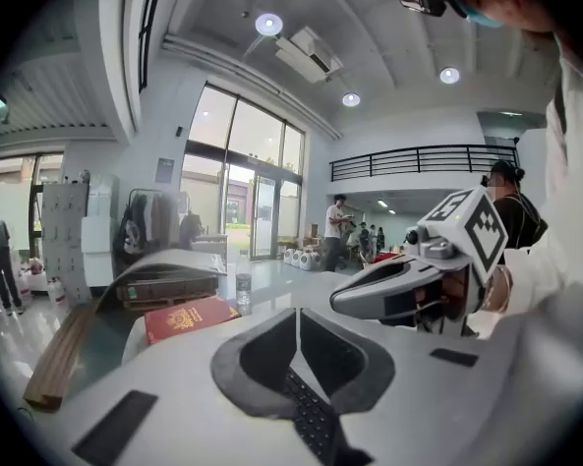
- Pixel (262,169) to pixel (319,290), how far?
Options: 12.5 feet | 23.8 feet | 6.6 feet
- 12.5 feet
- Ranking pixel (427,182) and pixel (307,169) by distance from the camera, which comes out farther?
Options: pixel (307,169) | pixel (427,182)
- pixel (307,169)
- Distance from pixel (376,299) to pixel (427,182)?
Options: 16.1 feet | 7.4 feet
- 16.1 feet
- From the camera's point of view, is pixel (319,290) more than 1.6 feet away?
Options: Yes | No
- Yes
